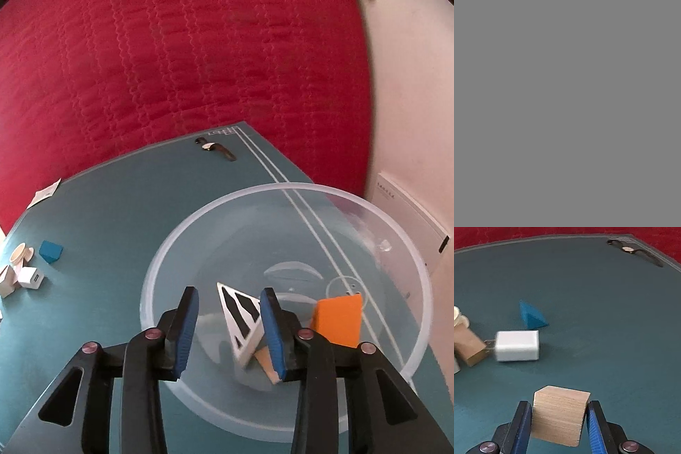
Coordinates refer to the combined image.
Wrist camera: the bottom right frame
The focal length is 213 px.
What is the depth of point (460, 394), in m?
0.189
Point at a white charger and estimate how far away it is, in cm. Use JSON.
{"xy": [518, 346], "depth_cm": 20.7}
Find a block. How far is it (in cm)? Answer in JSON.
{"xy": [560, 418], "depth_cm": 11.6}
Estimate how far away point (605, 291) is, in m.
0.330
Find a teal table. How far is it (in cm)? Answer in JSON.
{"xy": [628, 323], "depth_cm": 27.2}
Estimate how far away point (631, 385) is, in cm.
20.3
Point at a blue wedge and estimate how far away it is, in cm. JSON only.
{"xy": [533, 315], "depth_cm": 24.5}
